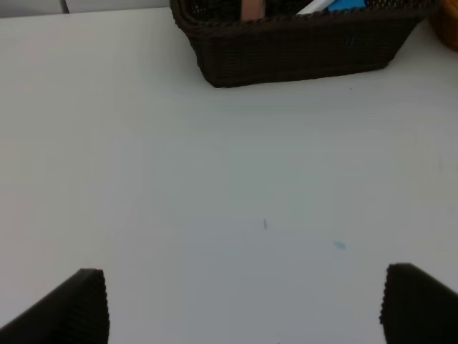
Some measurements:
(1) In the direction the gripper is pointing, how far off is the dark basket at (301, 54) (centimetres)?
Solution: 33
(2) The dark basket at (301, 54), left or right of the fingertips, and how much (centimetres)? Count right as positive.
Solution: 7
